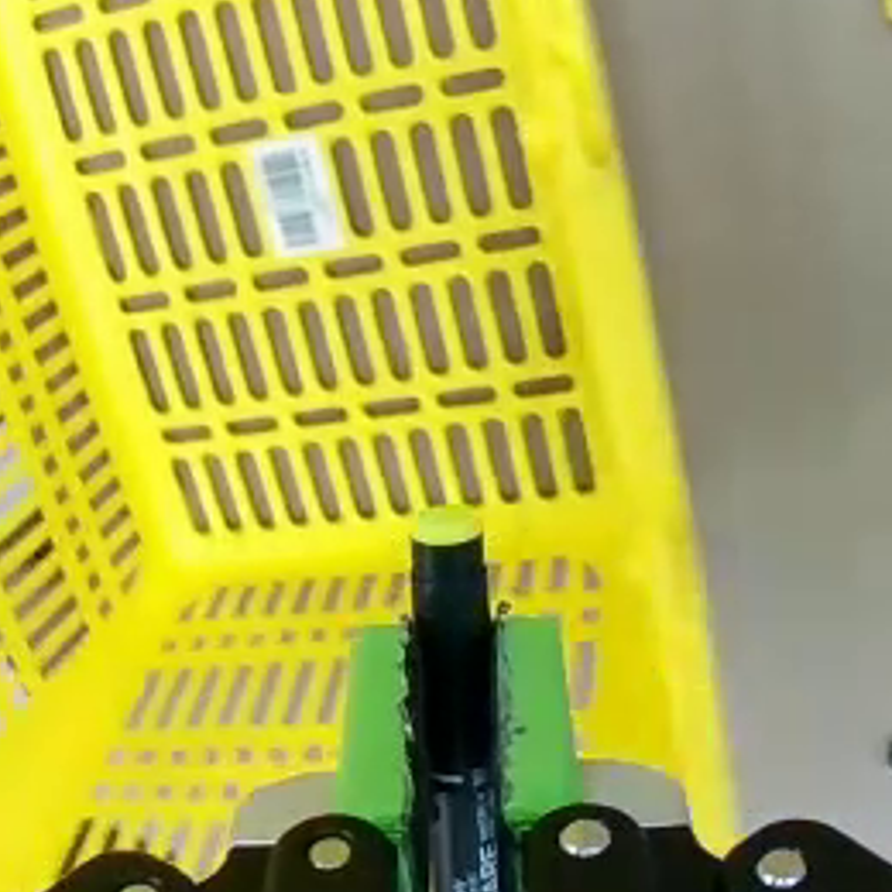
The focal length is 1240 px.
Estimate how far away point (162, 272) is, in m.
0.44
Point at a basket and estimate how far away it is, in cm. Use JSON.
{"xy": [63, 108], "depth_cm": 43.2}
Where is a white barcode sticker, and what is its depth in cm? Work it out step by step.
Position in the image: (293, 166)
Edge pixels: (285, 138), (311, 252)
Size in pixels = √((311 - 285)² + (252 - 138)²) = 117 px
Real size ≈ 4.0 cm
Depth = focal length · real size / size in pixels = 1240 · 4.0 / 117 = 42.4 cm
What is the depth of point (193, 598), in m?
0.47
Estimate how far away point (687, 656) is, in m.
0.24
